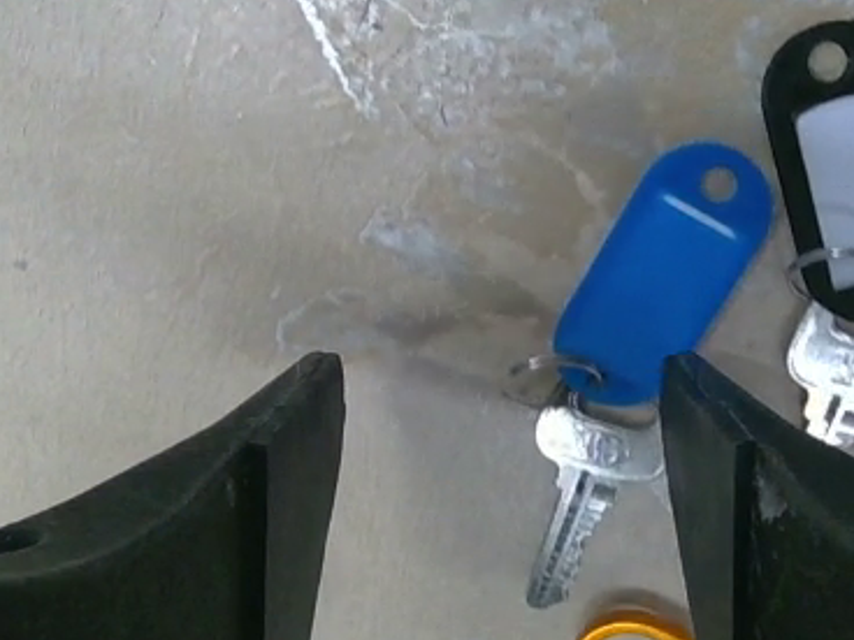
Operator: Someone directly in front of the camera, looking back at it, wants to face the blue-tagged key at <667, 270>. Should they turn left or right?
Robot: Left.
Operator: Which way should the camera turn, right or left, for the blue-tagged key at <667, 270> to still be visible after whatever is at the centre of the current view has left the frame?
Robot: Right.
